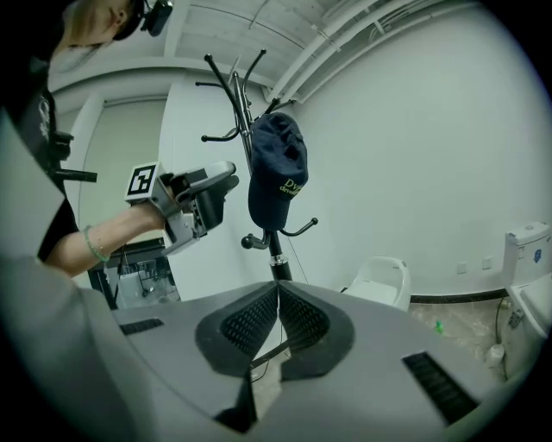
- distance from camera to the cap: 239 mm
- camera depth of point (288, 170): 244 mm
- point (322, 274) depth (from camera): 1199 mm
